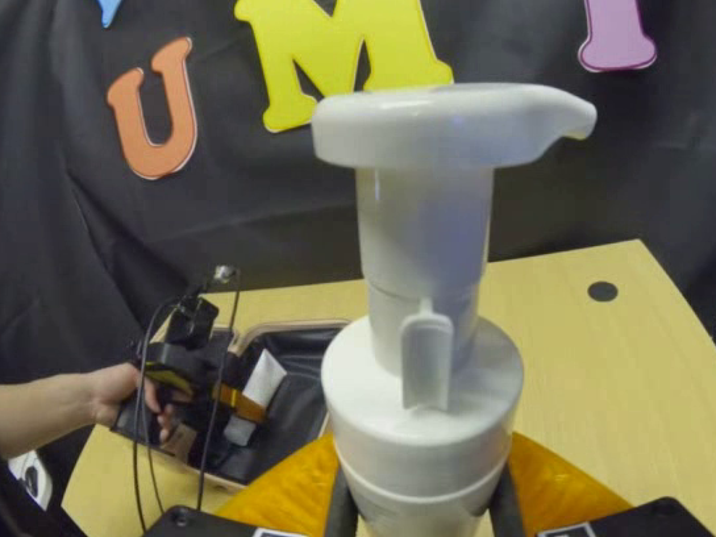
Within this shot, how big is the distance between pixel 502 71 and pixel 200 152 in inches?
24.13

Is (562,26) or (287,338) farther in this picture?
(287,338)

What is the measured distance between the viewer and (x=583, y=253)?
77.0cm

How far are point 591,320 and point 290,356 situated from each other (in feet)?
1.712

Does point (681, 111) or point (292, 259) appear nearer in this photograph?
point (681, 111)

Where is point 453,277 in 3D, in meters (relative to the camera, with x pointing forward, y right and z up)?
(0.069, 0.015, -0.001)

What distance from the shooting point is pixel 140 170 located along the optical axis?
2.986 feet

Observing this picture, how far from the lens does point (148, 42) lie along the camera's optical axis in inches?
28.06

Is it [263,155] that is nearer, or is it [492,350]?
[492,350]

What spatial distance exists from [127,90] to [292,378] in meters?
0.780

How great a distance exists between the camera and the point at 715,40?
0.477 m

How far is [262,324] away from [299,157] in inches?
14.11

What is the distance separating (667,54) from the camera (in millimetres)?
525

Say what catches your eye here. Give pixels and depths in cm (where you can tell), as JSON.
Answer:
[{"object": "bare wooden table", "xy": [628, 390], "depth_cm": 48.3}, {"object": "bare forearm", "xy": [36, 406]}]

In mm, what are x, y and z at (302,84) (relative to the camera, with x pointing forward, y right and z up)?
(705, -107, 369)

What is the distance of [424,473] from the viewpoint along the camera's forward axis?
0.267 ft

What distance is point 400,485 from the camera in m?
0.086

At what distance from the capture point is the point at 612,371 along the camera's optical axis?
1.708 feet
